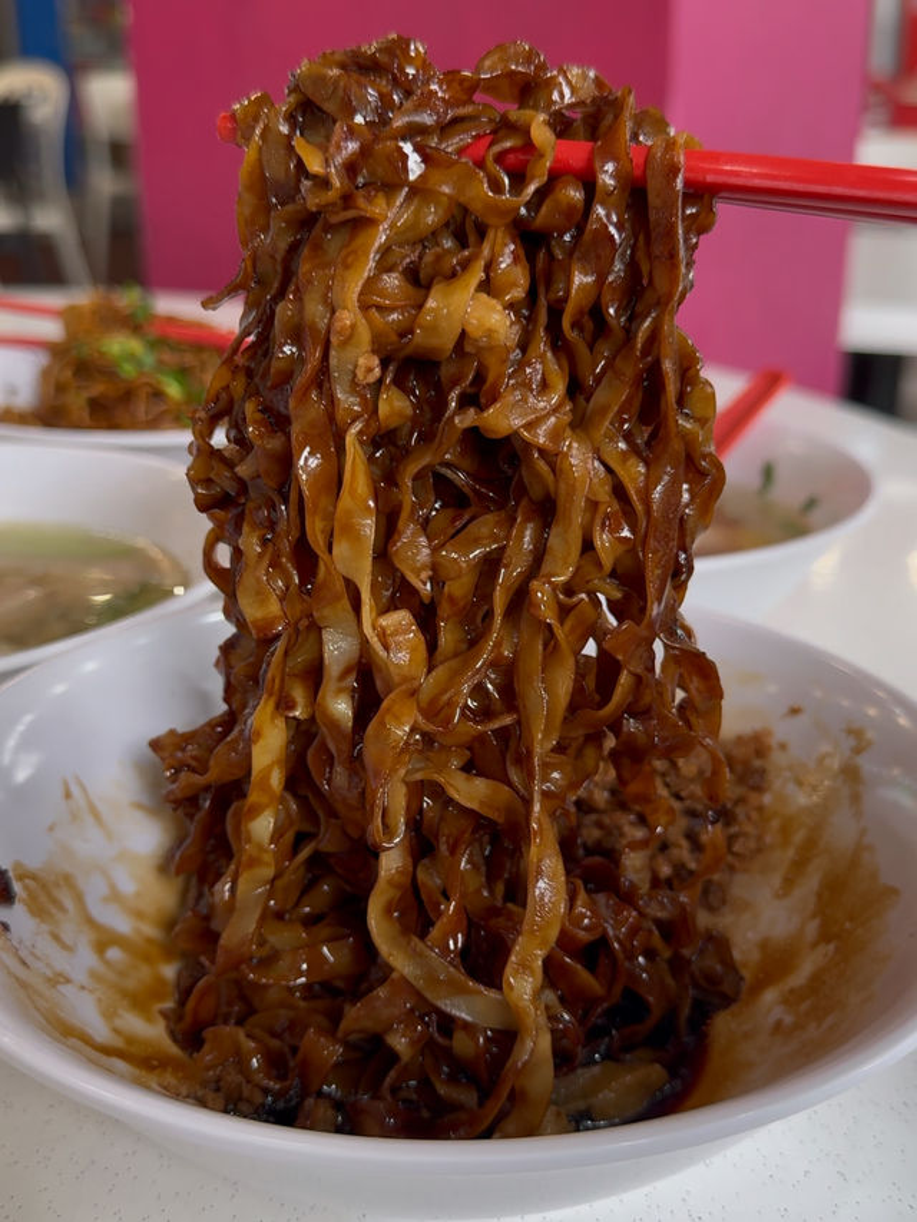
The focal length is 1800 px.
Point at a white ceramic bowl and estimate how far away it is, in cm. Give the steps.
Position in the image: (791, 490)
Edges: (722, 611), (830, 441)
Size in pixels = √((830 - 722)² + (611 - 441)²) = 201 px
True size ≈ 7.2 cm
Depth = focal length · true size / size in pixels = 1800 · 7.2 / 201 = 64.5 cm
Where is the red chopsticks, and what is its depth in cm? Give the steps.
Position in the image: (747, 407)
Edges: (714, 447), (780, 370)
Size in pixels = √((780 - 714)² + (447 - 370)²) = 101 px
True size ≈ 3.8 cm
Depth = focal length · true size / size in pixels = 1800 · 3.8 / 101 = 67.7 cm
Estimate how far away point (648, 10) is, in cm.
85.3
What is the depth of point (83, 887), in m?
0.46
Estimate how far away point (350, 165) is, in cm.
39.8
